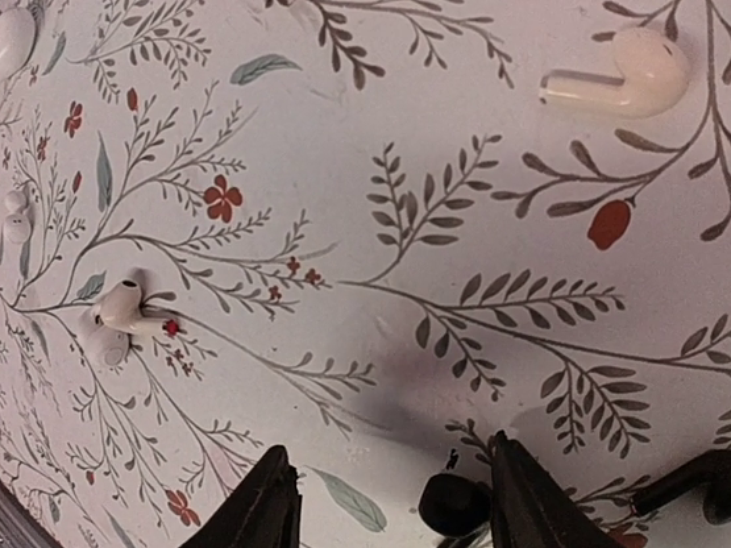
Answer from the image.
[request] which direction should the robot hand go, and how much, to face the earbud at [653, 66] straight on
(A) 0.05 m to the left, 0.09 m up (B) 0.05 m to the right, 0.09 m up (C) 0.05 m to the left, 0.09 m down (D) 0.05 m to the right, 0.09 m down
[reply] (B) 0.05 m to the right, 0.09 m up
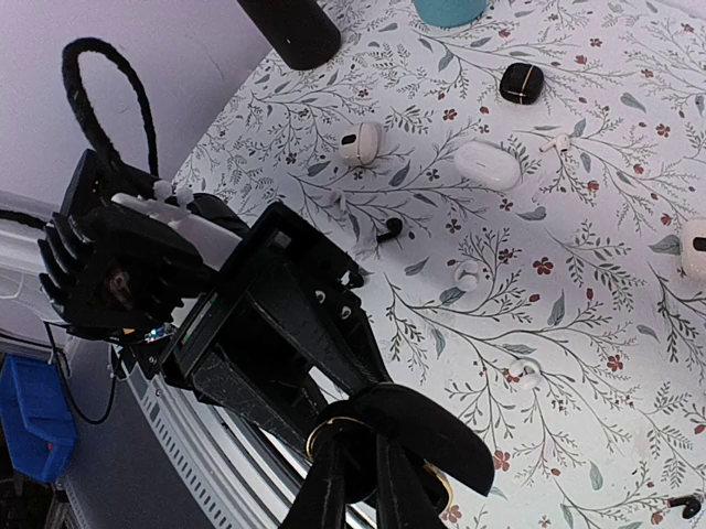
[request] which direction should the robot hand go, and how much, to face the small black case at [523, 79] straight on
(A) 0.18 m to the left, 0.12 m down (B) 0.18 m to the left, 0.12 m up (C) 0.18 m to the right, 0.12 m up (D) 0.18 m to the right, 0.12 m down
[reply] (C) 0.18 m to the right, 0.12 m up
